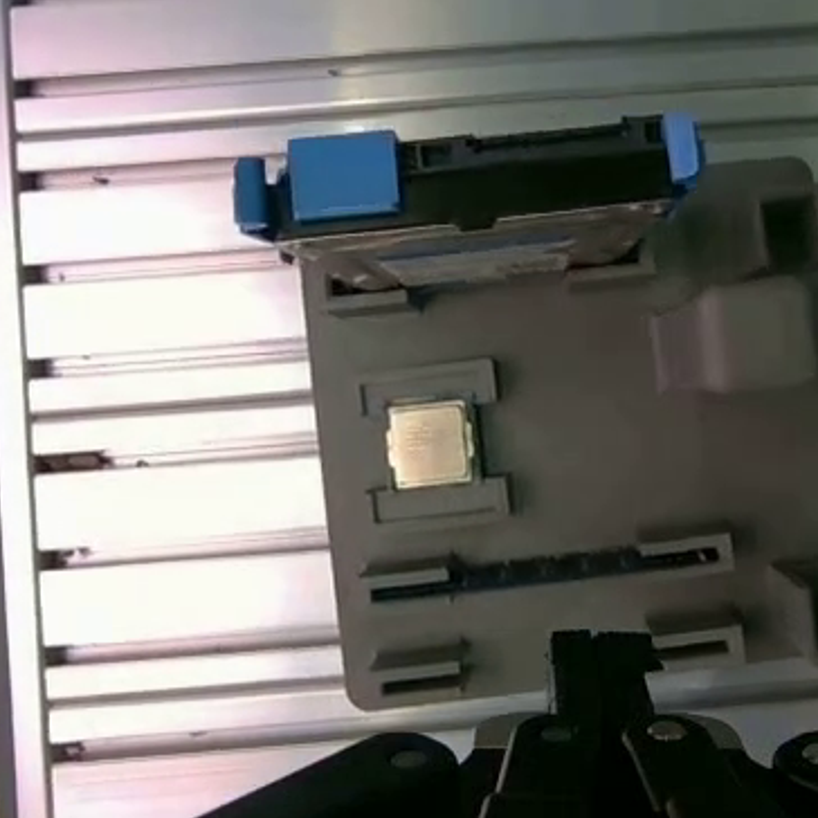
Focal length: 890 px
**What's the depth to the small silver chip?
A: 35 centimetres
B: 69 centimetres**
A

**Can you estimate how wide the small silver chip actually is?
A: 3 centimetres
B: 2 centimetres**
A

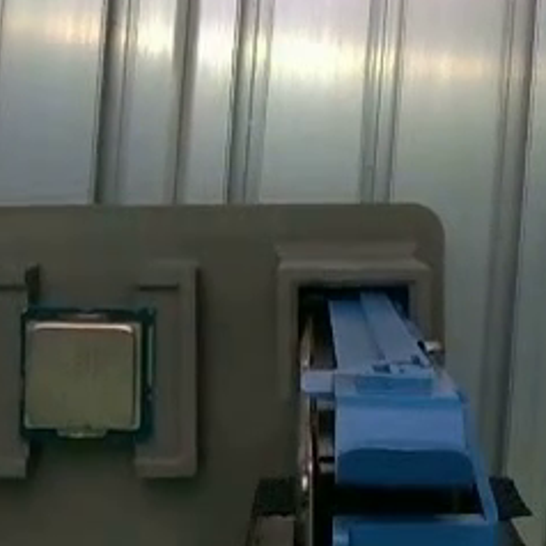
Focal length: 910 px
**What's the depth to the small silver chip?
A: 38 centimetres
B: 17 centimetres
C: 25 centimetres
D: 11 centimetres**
C

